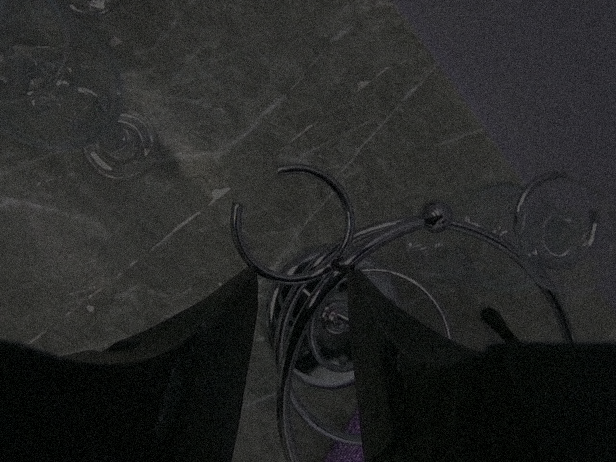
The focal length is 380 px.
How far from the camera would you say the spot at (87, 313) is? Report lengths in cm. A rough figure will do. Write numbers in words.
thirty-five centimetres
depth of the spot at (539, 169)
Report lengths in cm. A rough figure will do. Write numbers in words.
forty-two centimetres
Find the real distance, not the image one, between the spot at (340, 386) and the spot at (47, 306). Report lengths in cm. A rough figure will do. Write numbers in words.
twenty-nine centimetres
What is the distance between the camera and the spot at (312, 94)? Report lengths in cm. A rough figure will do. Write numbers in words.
forty centimetres
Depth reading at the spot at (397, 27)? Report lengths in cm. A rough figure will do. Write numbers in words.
forty-three centimetres
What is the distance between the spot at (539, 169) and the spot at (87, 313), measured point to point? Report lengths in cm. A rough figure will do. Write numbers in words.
fifty centimetres
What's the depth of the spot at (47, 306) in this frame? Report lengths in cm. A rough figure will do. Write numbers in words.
thirty-five centimetres
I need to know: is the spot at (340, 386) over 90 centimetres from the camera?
no
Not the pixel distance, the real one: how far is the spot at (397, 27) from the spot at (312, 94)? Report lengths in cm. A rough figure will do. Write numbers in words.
thirteen centimetres
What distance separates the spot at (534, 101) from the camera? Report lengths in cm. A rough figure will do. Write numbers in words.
thirty-eight centimetres
